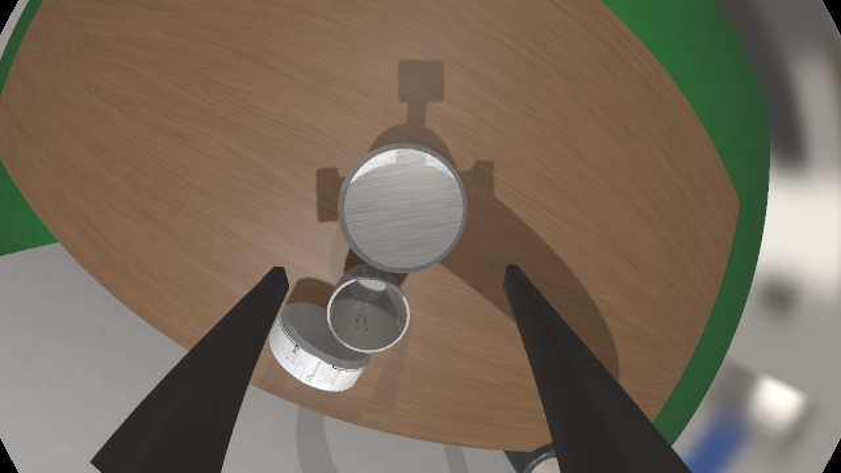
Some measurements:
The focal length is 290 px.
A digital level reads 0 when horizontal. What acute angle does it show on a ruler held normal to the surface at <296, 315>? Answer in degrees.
0 degrees
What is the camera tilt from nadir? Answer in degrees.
13 degrees
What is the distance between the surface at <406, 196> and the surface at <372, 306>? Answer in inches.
6 inches
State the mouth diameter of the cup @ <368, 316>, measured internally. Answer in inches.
2 inches
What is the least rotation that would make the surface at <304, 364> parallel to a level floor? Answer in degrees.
11 degrees
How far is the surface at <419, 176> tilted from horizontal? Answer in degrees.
0 degrees
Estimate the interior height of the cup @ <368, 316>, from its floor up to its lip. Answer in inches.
3 inches
